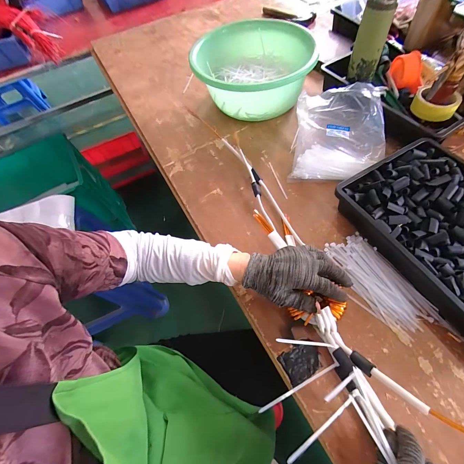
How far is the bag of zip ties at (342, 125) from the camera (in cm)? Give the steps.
Edge pixels: (339, 87), (339, 180)
Physical span ≈ 21.5 cm
Apparent span = 180 − 87 = 93 px
Focal length ≈ 230 px
Depth = focal length × physical span ÷ apparent span = 230 × 21.5 ÷ 93 = 53.2 cm
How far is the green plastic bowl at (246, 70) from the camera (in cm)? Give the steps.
Edge pixels: (188, 60), (317, 60)
Physical span ≈ 34.8 cm
Apparent span = 317 − 188 = 129 px
Depth = focal length × physical span ÷ apparent span = 230 × 34.8 ÷ 129 = 62.0 cm
